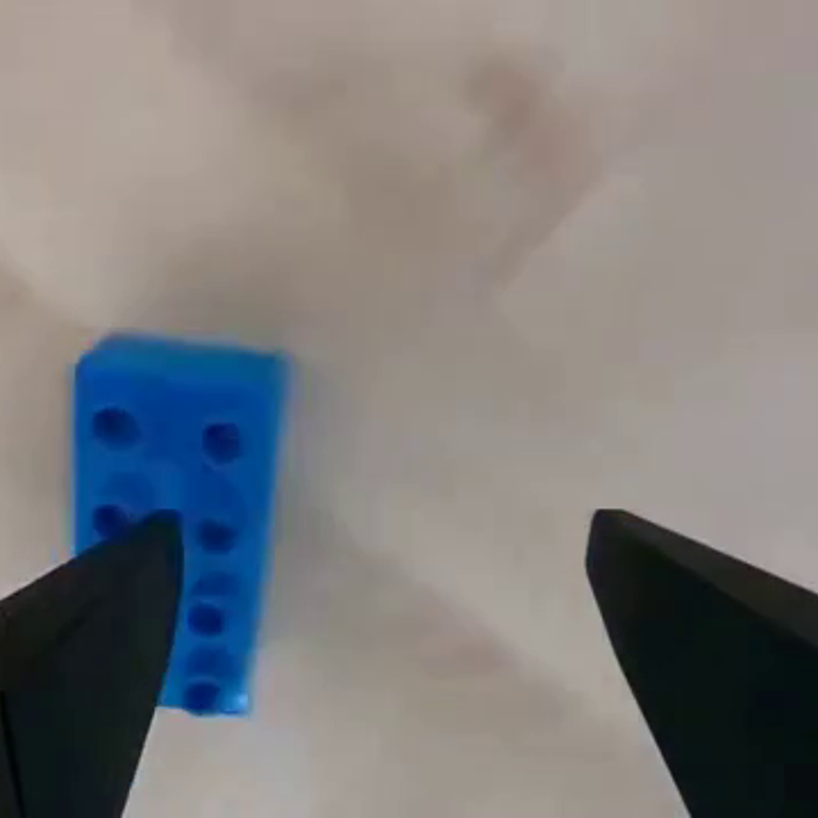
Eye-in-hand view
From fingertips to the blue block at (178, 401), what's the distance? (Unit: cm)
3.7 cm
